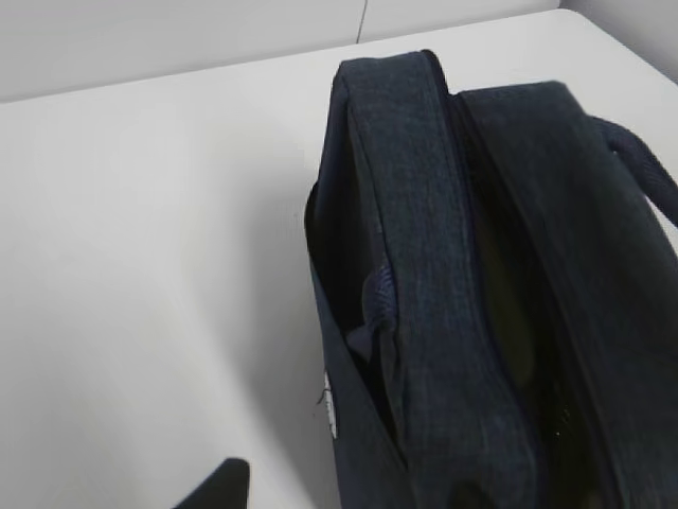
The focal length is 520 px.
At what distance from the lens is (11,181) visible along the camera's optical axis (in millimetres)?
418

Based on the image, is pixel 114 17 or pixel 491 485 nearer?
pixel 491 485

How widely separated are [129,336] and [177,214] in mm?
109

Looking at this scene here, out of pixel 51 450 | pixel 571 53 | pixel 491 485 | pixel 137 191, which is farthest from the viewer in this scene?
pixel 571 53

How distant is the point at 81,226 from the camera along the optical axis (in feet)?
1.329

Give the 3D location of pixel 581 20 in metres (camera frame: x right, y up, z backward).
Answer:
(0.332, 0.297, -0.722)

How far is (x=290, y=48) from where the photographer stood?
58.0 centimetres

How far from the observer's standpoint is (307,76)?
1.823 feet

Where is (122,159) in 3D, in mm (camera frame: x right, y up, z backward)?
(-186, 67, -450)

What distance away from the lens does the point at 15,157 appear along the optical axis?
0.432m

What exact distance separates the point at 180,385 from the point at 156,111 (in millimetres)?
267

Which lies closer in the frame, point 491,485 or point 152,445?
point 491,485

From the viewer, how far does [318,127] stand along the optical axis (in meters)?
0.512

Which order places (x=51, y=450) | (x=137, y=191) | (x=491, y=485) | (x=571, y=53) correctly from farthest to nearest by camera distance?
(x=571, y=53) > (x=137, y=191) > (x=51, y=450) > (x=491, y=485)

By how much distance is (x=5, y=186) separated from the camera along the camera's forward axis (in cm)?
41.5

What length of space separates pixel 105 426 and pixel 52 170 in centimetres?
22.2

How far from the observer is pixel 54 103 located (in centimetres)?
47.1

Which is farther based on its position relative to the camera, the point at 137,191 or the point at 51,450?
the point at 137,191

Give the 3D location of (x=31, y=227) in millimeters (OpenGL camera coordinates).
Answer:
(-233, 8, -398)

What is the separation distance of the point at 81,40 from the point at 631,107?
1.944 feet

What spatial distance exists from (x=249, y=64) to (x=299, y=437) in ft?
1.258

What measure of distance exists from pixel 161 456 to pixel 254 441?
56mm

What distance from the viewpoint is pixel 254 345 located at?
1.217 feet
